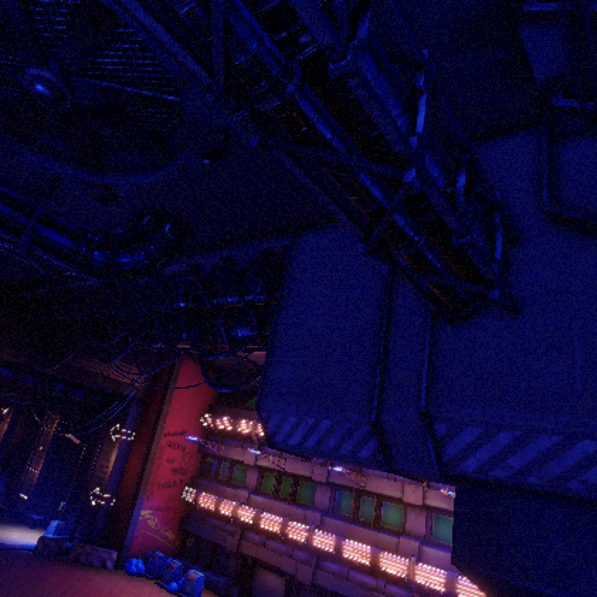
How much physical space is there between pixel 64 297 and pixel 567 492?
65.6 feet

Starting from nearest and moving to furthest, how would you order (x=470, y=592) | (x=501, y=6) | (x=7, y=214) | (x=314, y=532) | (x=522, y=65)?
(x=501, y=6) < (x=522, y=65) < (x=7, y=214) < (x=470, y=592) < (x=314, y=532)

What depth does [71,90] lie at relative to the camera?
6.64 meters

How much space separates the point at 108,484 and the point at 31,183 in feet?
70.1

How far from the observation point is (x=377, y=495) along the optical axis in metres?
22.9

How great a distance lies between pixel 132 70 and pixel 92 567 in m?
26.3

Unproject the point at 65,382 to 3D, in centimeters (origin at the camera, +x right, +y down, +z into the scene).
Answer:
(-1487, 532, 2748)

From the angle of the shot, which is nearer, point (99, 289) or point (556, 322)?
point (556, 322)

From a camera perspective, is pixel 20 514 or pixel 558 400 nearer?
pixel 558 400

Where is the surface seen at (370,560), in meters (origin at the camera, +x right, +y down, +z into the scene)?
(3.06, 11.63, 21.01)

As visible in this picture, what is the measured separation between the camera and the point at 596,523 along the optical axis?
5942 millimetres

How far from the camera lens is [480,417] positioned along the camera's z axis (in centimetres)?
627

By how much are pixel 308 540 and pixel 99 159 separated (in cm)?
2096

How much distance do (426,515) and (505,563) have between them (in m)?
16.8

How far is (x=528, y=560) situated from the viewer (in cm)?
614

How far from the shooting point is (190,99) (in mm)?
6314

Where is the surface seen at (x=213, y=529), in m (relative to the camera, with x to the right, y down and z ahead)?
(-5.21, 13.75, 27.01)

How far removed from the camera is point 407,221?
16.4ft

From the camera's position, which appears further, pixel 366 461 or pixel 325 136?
pixel 366 461

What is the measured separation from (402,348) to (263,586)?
2225cm

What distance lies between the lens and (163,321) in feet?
56.2

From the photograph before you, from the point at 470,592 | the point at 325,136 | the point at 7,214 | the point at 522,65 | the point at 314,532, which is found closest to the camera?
the point at 325,136

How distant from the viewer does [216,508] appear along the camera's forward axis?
87.7 feet
